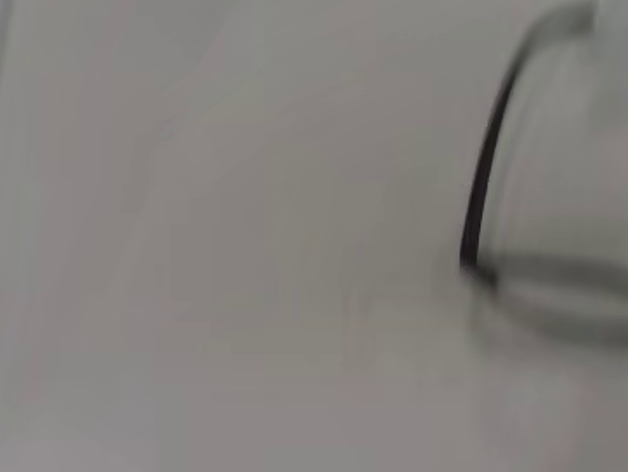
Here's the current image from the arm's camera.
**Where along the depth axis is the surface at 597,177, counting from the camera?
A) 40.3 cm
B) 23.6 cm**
A

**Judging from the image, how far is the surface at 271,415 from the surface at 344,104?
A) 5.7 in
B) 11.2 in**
A

